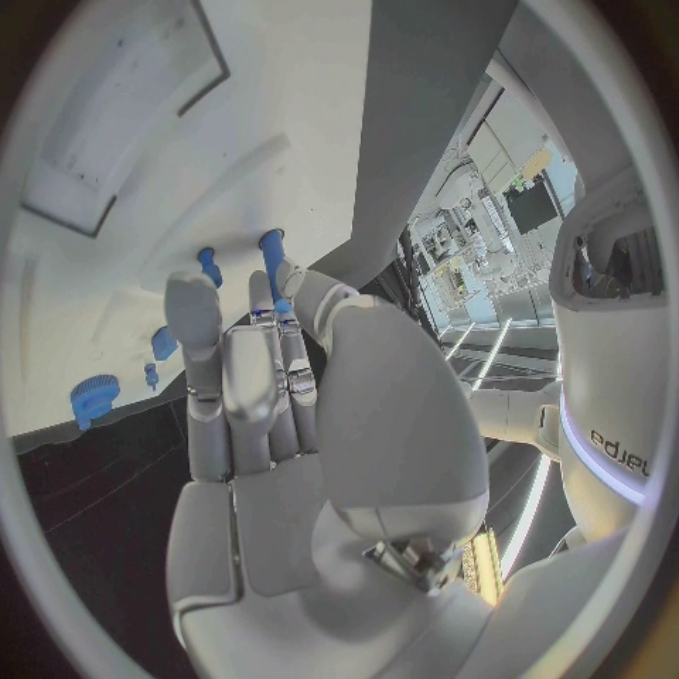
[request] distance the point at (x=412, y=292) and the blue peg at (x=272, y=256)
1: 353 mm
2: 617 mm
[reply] 2
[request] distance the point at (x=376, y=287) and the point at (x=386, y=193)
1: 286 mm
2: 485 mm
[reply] 2
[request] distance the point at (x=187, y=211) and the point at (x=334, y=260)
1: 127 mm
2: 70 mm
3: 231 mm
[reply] 3
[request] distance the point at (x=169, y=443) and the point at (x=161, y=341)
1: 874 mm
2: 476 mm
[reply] 1
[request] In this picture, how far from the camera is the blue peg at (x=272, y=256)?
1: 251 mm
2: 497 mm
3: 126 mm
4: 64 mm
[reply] 3
